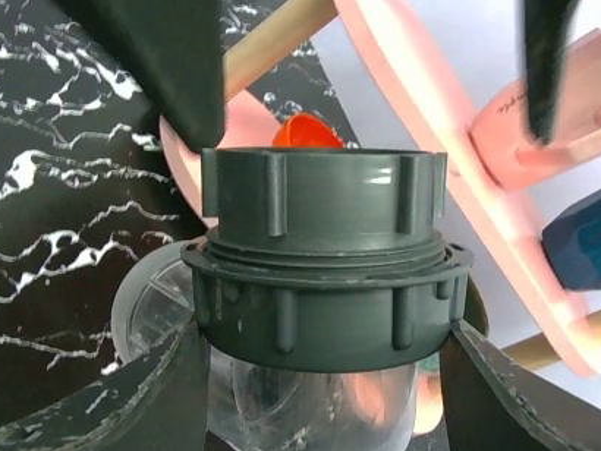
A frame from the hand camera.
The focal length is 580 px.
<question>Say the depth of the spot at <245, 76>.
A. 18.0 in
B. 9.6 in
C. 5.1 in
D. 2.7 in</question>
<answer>A</answer>
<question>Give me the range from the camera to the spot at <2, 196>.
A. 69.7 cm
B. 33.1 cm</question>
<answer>B</answer>
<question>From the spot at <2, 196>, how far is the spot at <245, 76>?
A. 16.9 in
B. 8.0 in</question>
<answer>B</answer>
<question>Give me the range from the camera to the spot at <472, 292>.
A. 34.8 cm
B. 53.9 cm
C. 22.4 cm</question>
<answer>B</answer>
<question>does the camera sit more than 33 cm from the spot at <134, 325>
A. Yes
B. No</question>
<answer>B</answer>
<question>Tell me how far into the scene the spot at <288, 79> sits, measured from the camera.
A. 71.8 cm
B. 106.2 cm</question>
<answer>A</answer>
